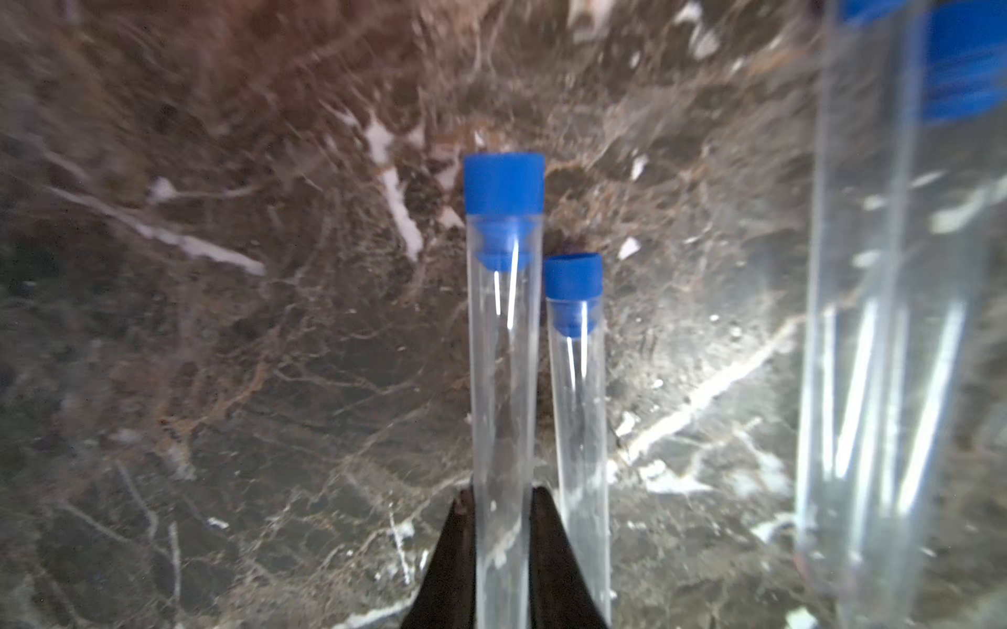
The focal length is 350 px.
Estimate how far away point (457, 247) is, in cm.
10.7
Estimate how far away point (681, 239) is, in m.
0.097
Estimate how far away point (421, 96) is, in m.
0.099
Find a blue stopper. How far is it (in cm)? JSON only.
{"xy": [575, 271], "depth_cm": 9.2}
